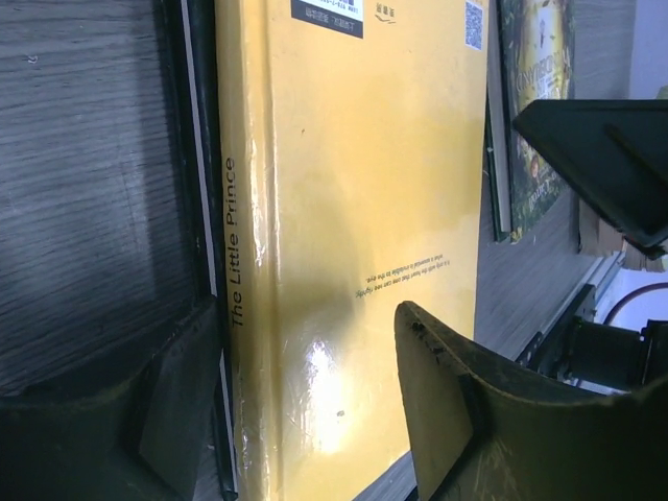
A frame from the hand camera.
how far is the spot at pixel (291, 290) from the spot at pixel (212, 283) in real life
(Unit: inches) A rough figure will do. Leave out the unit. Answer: 1
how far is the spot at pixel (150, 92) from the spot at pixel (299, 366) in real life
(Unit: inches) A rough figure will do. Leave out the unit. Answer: 4
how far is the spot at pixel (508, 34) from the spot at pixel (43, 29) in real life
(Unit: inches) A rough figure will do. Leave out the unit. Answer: 10
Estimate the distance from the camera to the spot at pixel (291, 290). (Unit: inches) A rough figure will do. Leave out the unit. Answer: 5
